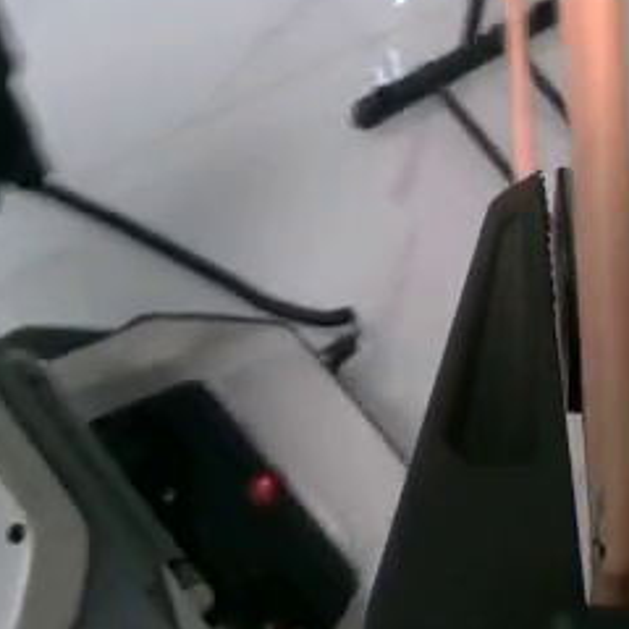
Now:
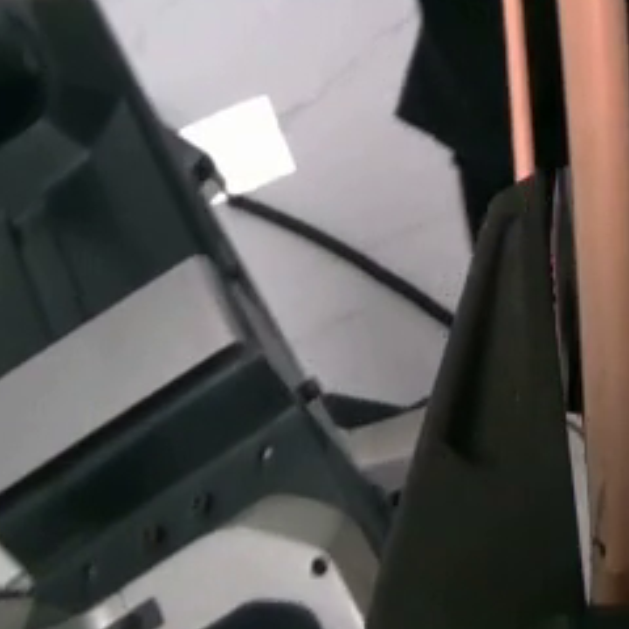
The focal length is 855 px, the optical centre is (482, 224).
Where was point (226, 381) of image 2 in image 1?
out of view
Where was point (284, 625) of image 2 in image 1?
out of view
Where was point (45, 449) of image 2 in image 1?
out of view
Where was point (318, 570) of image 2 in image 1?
out of view
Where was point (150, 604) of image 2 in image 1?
out of view
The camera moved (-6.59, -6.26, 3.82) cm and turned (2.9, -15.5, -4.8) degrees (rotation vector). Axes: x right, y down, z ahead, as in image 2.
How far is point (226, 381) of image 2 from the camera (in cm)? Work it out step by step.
Same point in image 1: out of view, so can't triangulate
Estimated depth ≈ 39.4 cm
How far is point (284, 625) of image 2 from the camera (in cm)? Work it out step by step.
Same point in image 1: out of view, so can't triangulate
Estimated depth ≈ 36.2 cm
